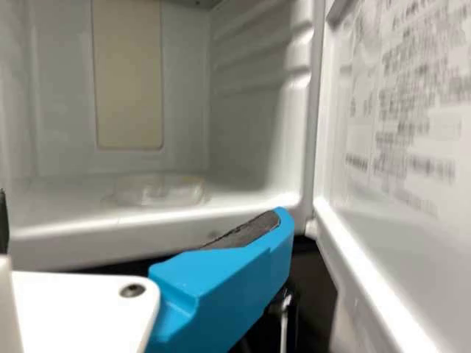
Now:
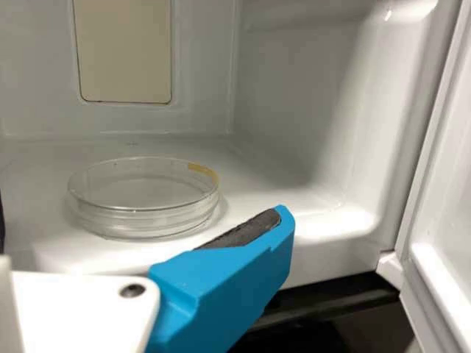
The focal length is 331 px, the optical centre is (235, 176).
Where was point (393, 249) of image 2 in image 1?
[313, 217]
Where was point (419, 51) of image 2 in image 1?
[307, 102]
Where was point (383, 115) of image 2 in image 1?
[295, 137]
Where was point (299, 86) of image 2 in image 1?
[251, 128]
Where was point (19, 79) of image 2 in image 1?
[53, 133]
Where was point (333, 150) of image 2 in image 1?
[274, 163]
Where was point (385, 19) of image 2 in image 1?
[290, 87]
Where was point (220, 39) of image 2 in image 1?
[196, 101]
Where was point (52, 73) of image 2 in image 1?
[77, 129]
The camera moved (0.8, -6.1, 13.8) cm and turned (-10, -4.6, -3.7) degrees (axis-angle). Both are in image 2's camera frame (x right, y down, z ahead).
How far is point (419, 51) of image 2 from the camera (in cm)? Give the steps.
Same point in image 1: (307, 102)
Lens distortion: small
Corrected for the turn = (307, 102) rotated by (10, 4.6, 3.7) degrees = (347, 42)
Parallax in x = 347 - 419 = -72 px
Pixels from centre = 347 - 235 = 112 px
Depth = (focal length × move right - pixels from centre × move ahead) / parallax = (331 × 0.8 - 112 × 13.8) / (-72) = (264.8 - 1545.6) / (-72) = -1280.8 / (-72) = 17.8 cm
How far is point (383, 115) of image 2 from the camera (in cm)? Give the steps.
Same point in image 1: (295, 137)
Lens distortion: small
Corrected for the turn = (295, 137) rotated by (10, 4.6, 3.7) degrees = (330, 80)
Parallax in x = 330 - 383 = -53 px
Pixels from centre = 330 - 235 = 95 px
Depth = (focal length × move right - pixels from centre × move ahead) / parallax = (331 × 0.8 - 95 × 13.8) / (-53) = (264.8 - 1311) / (-53) = -1046.2 / (-53) = 19.7 cm
